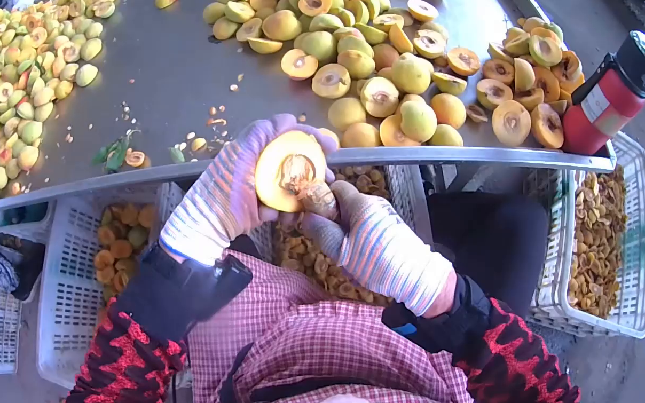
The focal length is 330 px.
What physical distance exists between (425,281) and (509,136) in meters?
0.357

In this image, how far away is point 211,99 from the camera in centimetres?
54.2

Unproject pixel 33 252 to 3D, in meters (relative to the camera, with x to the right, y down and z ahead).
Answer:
(-1.050, 0.153, 0.853)

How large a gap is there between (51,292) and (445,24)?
1.107m

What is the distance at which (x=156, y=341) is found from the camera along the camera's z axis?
8.95 inches

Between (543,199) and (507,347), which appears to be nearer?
(507,347)

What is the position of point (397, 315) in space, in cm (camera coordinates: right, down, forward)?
(7.3, 10.5, 29.3)

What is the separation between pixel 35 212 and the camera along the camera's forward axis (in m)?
0.645

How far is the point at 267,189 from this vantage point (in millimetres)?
266

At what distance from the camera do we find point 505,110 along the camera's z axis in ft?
1.475

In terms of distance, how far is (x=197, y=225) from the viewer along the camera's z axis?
248mm

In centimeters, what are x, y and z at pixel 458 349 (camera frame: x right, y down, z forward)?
(12.0, 12.0, 24.2)

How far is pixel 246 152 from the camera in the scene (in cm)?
24.8

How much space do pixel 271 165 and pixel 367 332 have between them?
221mm

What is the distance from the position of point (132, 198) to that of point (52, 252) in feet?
0.874

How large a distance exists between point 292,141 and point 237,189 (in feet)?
0.202

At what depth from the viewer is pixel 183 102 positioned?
21.69 inches

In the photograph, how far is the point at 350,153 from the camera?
43.1 cm

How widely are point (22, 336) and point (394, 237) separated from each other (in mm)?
1349
